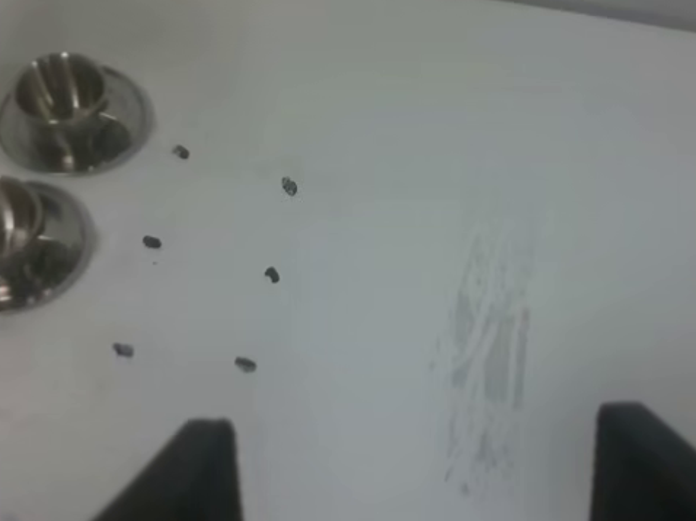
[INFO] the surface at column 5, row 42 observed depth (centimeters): 63.0
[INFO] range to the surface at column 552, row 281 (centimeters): 55.6
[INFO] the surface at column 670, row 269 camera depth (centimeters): 56.7
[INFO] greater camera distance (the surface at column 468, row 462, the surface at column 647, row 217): surface at column 647, row 217
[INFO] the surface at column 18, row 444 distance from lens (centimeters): 48.6
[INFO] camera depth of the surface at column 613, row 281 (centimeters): 56.0
